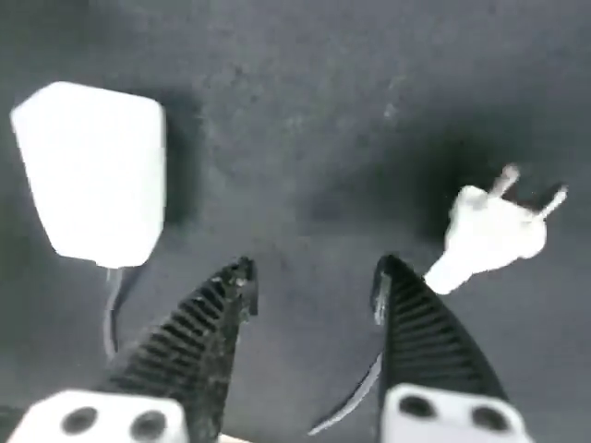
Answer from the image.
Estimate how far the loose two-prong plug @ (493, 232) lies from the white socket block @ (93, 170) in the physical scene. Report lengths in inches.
4.2 in
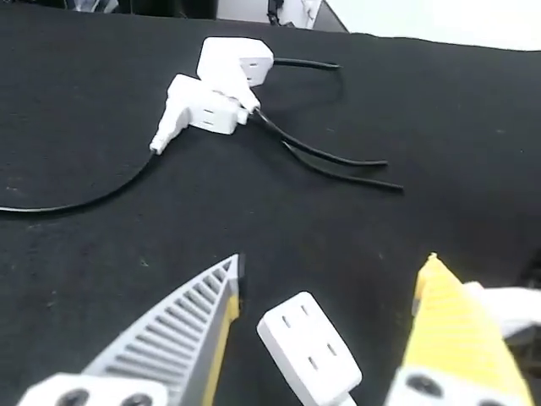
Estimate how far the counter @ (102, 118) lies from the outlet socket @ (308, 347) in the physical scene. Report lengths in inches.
8.1 in
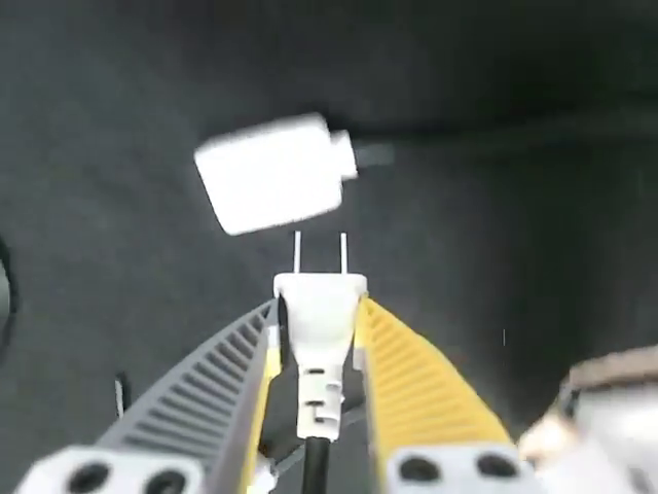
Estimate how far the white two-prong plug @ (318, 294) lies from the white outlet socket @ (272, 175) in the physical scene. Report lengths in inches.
2.7 in
